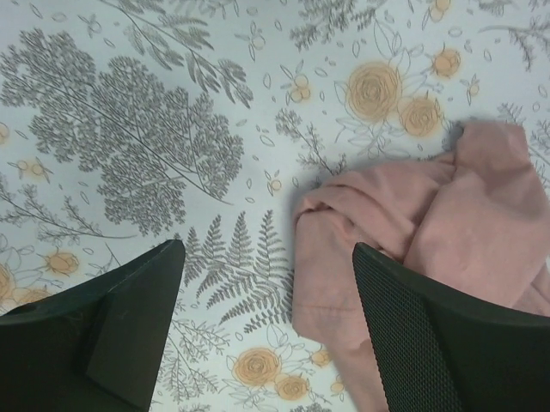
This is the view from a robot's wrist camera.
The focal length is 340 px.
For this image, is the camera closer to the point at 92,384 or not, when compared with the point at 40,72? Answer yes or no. yes
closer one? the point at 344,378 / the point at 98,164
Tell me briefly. The point at 98,164, it seems.
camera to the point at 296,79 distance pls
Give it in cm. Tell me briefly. 22 centimeters, roughly.
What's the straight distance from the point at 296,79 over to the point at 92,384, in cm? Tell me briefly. Roughly 20 centimeters.
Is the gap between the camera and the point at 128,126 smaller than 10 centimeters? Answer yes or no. no
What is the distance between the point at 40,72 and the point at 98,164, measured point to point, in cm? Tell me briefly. ~6 centimeters
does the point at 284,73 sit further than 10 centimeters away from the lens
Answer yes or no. yes
